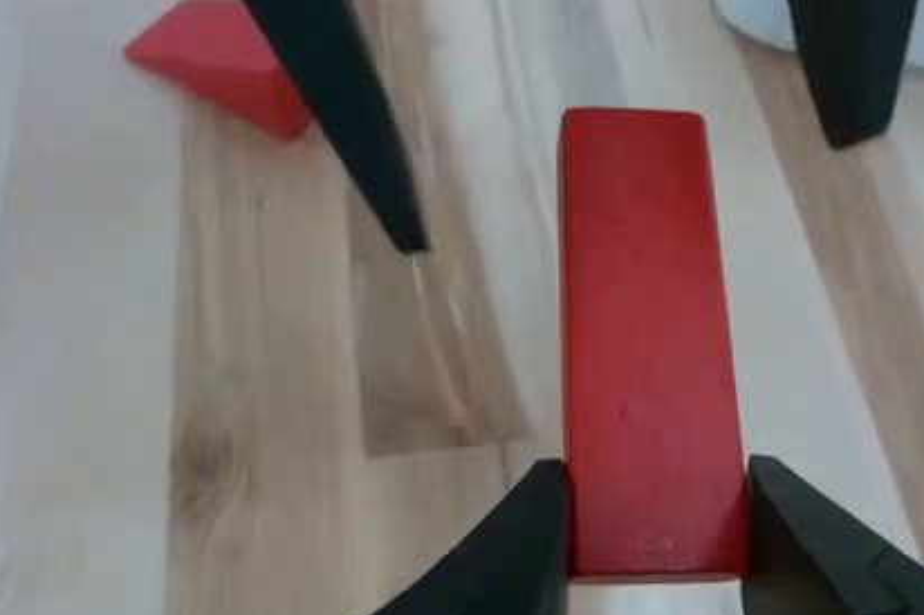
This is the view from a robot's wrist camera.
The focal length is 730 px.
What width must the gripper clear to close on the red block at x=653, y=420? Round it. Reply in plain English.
Approximately 1 inch.
